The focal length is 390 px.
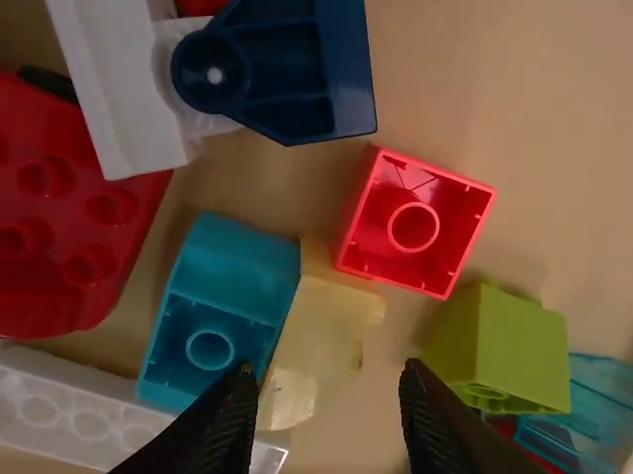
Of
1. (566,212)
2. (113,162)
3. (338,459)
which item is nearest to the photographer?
(113,162)

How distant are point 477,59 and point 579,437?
0.14 meters

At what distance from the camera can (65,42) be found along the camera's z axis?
69 millimetres

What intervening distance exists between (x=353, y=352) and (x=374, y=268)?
0.02m

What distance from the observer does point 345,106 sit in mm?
80

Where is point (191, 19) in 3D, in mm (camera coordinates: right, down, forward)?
(-25, -42, 73)

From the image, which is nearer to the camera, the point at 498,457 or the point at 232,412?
the point at 498,457

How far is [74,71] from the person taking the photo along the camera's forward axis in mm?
70

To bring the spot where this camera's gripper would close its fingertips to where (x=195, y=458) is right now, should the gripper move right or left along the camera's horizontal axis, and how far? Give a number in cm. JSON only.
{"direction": "left", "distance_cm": 2.0}

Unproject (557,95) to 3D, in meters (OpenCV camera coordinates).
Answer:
(0.066, -0.042, 0.109)

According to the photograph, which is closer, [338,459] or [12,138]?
[12,138]

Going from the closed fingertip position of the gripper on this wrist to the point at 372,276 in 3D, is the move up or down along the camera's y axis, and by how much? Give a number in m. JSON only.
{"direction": "up", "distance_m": 0.025}

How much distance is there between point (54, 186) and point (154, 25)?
43 mm

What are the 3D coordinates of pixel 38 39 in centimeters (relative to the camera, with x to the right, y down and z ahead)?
(-7.5, -5.2, 10.0)

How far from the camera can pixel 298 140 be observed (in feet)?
0.27

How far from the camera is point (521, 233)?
0.12m

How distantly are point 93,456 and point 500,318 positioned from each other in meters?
0.15

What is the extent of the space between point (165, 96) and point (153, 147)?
1.0 centimetres

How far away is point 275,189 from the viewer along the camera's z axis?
0.379ft

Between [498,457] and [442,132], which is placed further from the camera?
[442,132]

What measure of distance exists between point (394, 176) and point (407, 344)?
0.205 feet

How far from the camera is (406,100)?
10.8 cm

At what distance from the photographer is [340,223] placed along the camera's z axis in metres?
0.11

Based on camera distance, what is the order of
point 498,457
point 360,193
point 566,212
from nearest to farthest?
point 498,457, point 360,193, point 566,212

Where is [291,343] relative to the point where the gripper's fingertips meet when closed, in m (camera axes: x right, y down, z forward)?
(-0.009, -0.008, 0.007)

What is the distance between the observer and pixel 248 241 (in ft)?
0.36

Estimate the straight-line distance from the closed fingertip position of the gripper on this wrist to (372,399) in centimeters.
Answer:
5.7
